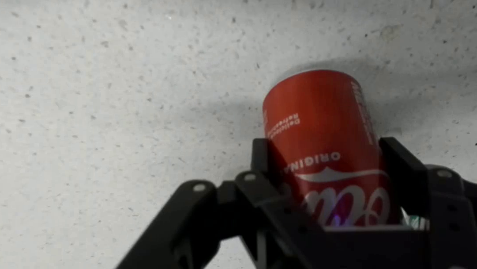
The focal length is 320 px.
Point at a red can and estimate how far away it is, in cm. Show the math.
Position in the image: (317, 106)
Edge pixels: (279, 168), (375, 138)
Size in the image = √((375 − 279)² + (168 − 138)²) = 101 px
True size ≈ 4.7 cm
Distance = focal length × true size / size in the image = 320 × 4.7 / 101 = 14.9 cm
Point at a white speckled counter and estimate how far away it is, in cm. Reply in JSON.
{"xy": [113, 97], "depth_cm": 18.0}
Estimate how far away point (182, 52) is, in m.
0.166
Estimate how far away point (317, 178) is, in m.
0.135
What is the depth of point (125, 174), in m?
0.223
